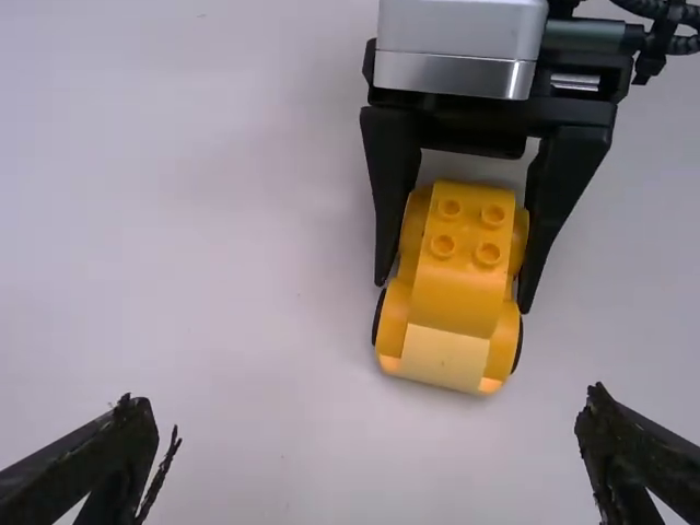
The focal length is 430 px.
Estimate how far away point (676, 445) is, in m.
0.069
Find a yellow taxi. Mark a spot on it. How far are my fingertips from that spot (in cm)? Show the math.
Where the fingertips would meet: pixel (361, 421), depth ≈ 9.5 cm
Yellow taxi: pixel (454, 283), depth ≈ 16.0 cm
Ahead = object depth − fingertip depth = 16.0 − 9.5 = 6.5 cm
Right of the fingertips ≈ 3.5 cm
Down from the fingertips ≈ -2.8 cm
Straight-line distance = √(ahead² + right² + down²) = √(6.5² + 3.5² + (-2.8)²) = 7.9 cm
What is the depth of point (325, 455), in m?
0.181
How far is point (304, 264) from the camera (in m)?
0.222
